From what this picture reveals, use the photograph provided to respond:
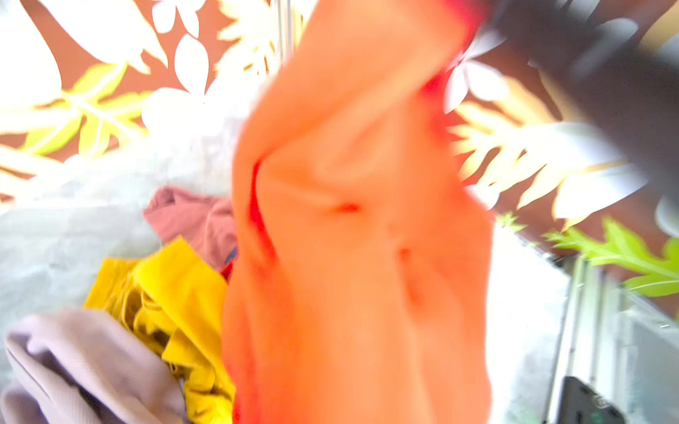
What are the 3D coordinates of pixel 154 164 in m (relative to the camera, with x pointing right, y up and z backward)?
(-0.312, 0.071, -0.402)

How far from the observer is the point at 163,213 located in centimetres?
34.1

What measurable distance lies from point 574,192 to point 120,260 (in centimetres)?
66.4

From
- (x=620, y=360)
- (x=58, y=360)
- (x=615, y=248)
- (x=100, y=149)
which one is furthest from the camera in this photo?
(x=100, y=149)

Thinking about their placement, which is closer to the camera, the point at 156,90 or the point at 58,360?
the point at 58,360

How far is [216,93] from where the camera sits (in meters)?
0.522

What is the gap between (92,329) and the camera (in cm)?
19.4

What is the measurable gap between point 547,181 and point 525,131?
9.1cm

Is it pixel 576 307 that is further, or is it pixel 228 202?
pixel 576 307

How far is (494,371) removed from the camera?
0.317m

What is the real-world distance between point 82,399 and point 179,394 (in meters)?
0.060

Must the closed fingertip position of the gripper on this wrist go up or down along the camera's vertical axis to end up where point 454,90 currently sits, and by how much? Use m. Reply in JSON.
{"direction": "up", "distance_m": 0.231}

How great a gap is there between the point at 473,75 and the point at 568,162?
18.3 centimetres

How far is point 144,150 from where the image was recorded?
1.358 feet

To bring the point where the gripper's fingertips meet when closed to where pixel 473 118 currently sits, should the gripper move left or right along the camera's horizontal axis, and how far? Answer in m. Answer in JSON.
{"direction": "right", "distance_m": 0.224}

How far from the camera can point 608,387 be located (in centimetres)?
31.8

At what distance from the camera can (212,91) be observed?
51.2 centimetres

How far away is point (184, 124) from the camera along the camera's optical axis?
45.8 centimetres

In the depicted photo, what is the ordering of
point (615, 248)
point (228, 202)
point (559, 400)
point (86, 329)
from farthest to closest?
point (615, 248)
point (559, 400)
point (228, 202)
point (86, 329)

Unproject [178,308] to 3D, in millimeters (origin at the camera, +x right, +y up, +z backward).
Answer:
(-124, -71, -184)

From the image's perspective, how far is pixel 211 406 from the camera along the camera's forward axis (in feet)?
0.646

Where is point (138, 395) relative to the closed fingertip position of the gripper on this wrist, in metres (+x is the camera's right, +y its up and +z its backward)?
(-0.151, -0.081, -0.086)

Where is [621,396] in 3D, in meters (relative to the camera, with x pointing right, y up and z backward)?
(0.375, -0.231, -0.314)

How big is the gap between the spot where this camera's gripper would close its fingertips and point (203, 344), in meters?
0.147

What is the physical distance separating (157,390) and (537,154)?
0.531 m

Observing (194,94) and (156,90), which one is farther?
(194,94)

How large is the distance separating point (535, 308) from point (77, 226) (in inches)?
26.99
